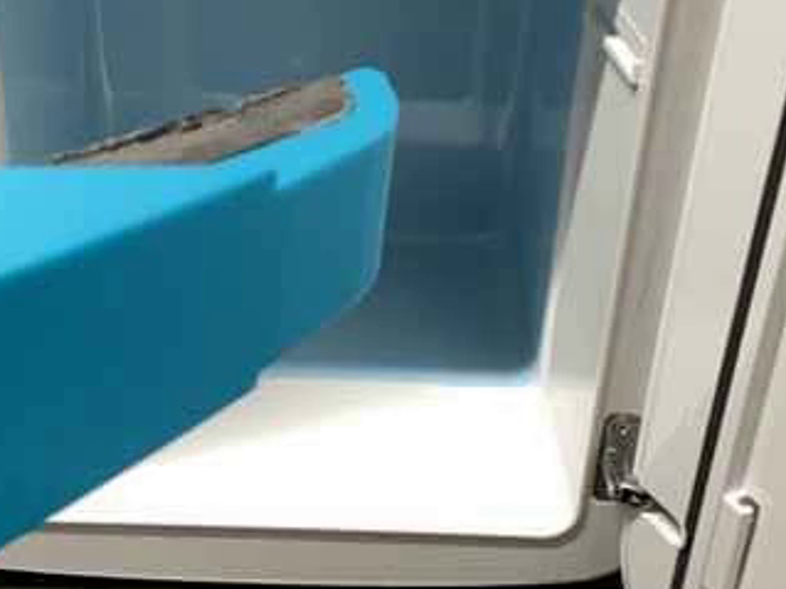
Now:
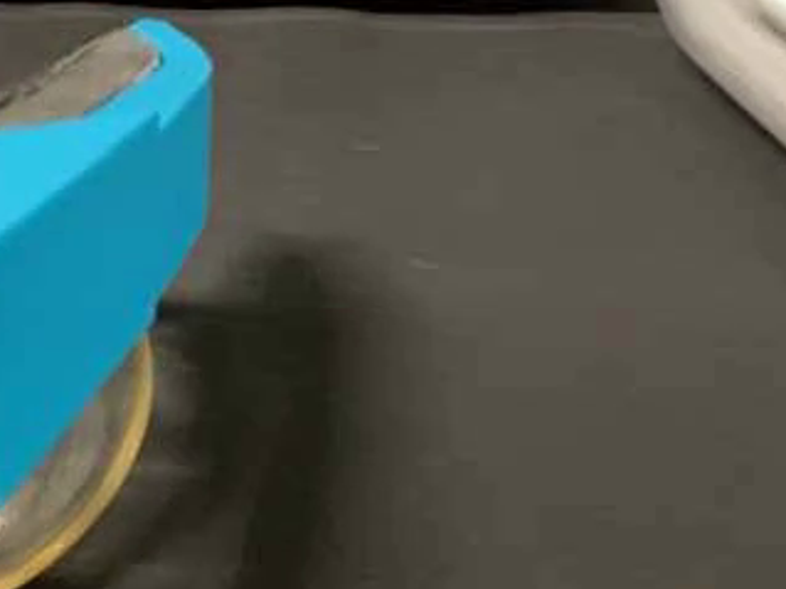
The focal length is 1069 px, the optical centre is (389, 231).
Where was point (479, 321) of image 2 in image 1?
out of view
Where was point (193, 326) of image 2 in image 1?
out of view
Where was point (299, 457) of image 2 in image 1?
out of view
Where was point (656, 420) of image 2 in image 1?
out of view
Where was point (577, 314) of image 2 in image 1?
out of view
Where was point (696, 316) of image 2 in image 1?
out of view
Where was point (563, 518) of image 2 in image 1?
out of view
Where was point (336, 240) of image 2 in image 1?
out of view
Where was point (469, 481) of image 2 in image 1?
out of view
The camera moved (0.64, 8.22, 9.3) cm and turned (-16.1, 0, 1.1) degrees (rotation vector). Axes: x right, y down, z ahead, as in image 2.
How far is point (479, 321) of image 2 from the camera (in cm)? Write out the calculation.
In image 1: out of view, so can't triangulate
Depth by eye: about 21.9 cm
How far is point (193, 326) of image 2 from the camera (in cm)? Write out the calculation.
In image 1: out of view, so can't triangulate
Depth by eye: about 21.7 cm
